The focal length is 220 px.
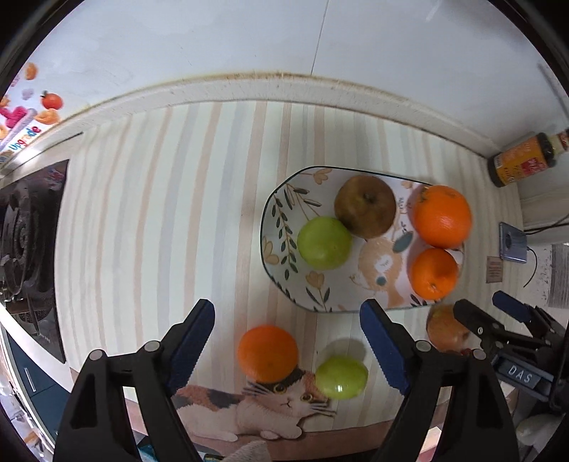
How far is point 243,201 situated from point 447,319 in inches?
11.59

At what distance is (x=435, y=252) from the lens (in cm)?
20.1

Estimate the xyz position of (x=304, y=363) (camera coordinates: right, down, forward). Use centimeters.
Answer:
(2.2, 14.7, 23.3)

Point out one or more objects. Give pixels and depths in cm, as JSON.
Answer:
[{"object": "small green fruit", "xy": [341, 377], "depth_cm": 19.0}, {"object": "brown apple", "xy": [365, 206], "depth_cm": 18.8}, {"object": "pale red apple", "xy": [444, 328], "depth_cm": 20.5}, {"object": "smaller orange", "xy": [433, 272], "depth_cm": 19.3}, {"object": "green apple", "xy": [323, 242], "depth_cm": 18.6}, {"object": "patterned plate", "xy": [280, 227], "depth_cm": 23.0}]

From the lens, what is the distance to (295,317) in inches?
9.35

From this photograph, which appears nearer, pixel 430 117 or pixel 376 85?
pixel 376 85

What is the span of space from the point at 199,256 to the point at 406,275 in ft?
0.826

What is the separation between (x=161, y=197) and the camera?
0.240 meters

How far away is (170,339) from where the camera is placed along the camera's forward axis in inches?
3.01

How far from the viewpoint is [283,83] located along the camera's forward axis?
22.4 centimetres

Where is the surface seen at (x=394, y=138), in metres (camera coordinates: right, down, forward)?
(0.159, -0.151, 0.265)

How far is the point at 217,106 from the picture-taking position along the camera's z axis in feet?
0.832

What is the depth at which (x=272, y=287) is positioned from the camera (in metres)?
0.239

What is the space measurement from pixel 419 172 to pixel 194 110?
1.105ft

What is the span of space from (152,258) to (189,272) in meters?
0.055

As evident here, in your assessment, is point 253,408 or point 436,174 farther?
point 436,174

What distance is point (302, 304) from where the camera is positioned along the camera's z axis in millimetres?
212

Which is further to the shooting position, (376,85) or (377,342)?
(376,85)
